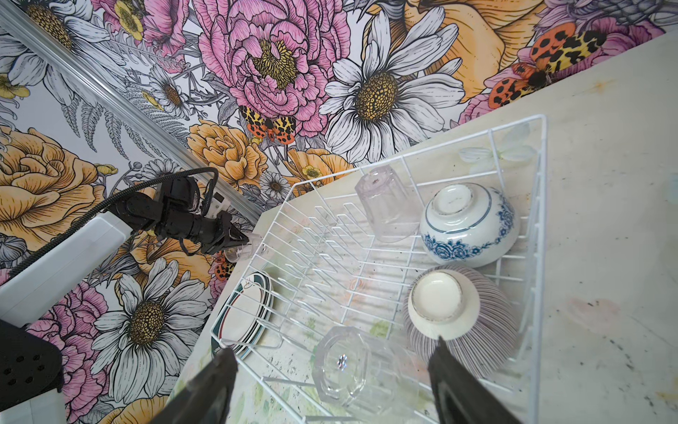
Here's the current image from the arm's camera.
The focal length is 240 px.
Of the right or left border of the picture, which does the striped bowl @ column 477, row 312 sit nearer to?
Right

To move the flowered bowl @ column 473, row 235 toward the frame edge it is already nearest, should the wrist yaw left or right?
Left

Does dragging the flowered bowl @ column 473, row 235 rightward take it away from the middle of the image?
Yes

